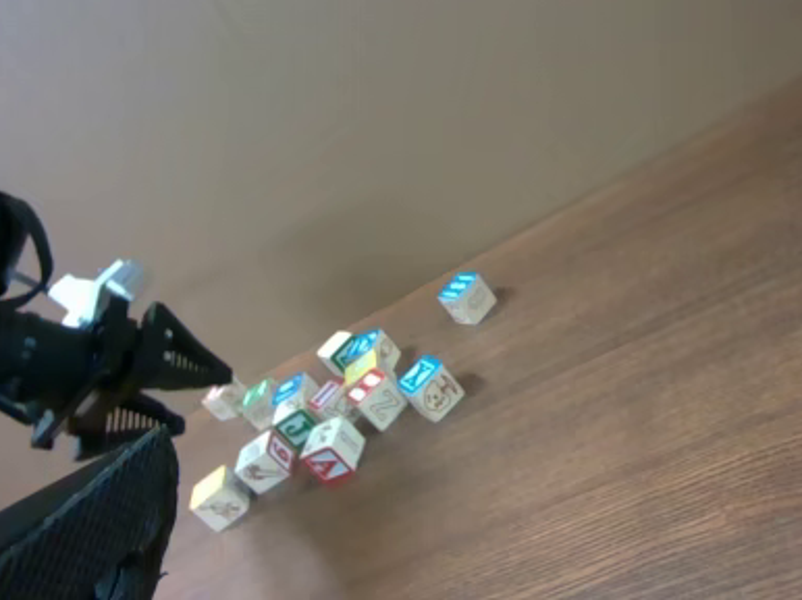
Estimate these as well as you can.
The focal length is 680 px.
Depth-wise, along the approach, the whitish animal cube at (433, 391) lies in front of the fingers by 300 millimeters.
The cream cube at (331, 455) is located 409 millimeters from the end effector's fingertips.
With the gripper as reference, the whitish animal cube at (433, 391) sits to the left.
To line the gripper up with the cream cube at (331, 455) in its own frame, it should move 120 millimeters left and 268 millimeters down.
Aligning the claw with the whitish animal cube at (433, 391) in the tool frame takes 49 millimeters left and 224 millimeters down.
